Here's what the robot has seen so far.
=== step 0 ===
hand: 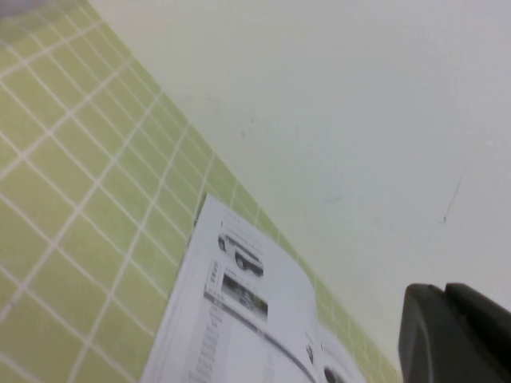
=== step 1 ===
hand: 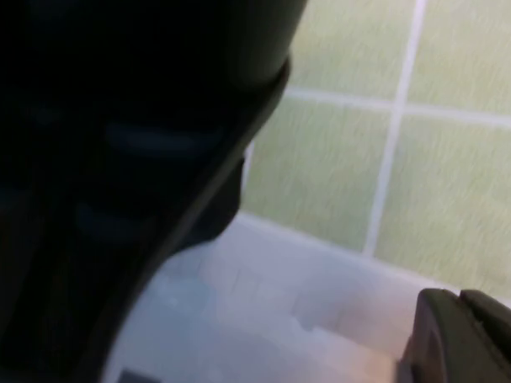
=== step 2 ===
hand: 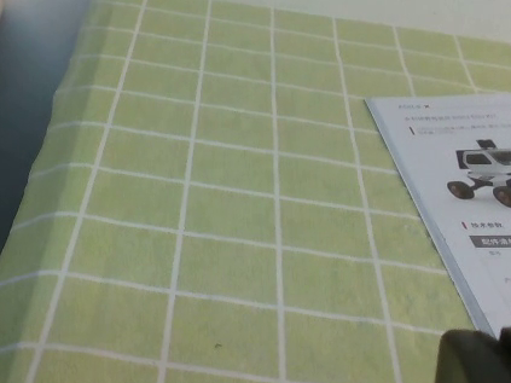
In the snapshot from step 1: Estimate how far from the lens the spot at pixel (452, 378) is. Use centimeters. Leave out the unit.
7.7

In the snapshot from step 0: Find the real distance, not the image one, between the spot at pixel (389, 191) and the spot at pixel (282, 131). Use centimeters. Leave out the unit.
15.4

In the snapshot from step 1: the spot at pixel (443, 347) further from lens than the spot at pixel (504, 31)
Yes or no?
no

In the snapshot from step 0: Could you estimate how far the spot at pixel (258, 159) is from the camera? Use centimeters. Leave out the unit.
60.3

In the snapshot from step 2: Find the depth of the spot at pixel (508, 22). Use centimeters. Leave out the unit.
59.4

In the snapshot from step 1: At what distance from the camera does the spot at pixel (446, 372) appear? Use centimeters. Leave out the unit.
7.9

